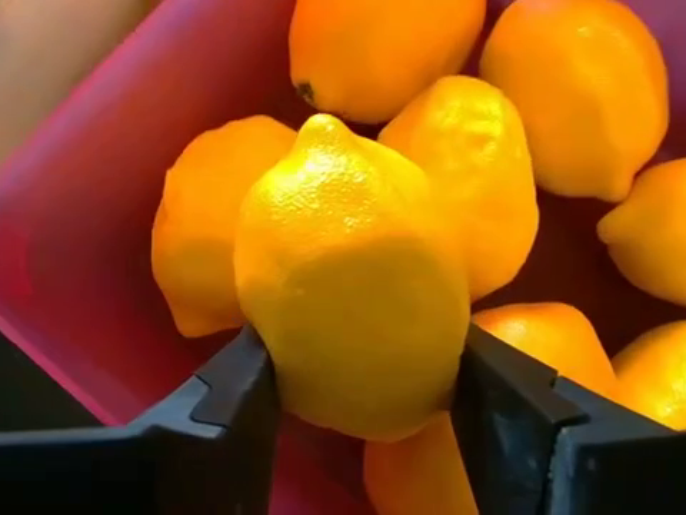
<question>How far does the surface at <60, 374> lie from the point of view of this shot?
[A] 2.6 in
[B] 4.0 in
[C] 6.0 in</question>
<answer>[B]</answer>
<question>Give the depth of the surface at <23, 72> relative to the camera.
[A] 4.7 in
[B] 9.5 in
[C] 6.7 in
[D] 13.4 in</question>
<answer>[A]</answer>
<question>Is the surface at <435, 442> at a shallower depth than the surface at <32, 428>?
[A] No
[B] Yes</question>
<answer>[B]</answer>
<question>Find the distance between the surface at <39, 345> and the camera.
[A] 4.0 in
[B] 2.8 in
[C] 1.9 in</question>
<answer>[A]</answer>
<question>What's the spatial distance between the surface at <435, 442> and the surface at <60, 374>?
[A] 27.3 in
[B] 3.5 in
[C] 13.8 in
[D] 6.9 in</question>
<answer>[B]</answer>
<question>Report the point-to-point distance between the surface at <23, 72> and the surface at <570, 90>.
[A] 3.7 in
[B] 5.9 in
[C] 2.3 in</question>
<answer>[B]</answer>
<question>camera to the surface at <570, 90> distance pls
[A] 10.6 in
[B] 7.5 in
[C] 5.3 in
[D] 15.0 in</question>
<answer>[C]</answer>
